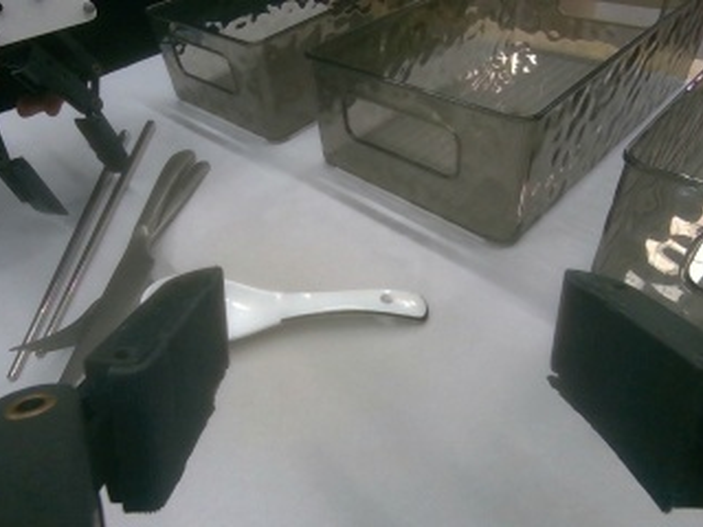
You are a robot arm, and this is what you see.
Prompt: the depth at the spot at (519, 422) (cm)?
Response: 19.1 cm

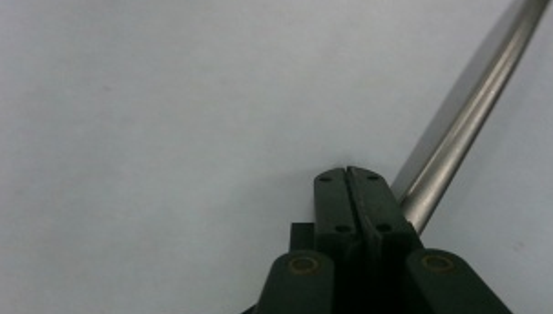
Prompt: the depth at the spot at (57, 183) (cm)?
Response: 10.8 cm

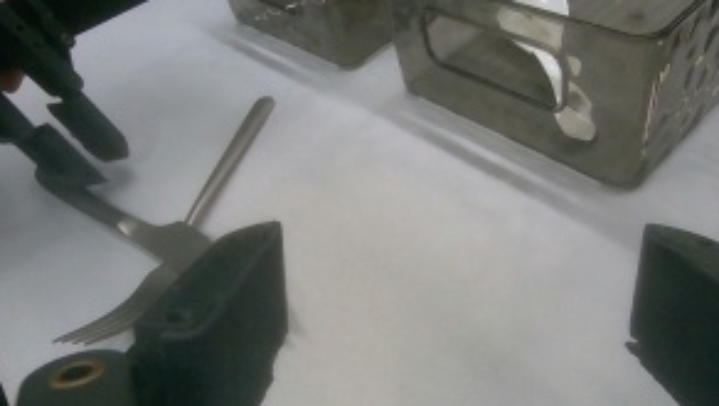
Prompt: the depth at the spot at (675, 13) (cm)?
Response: 30.4 cm

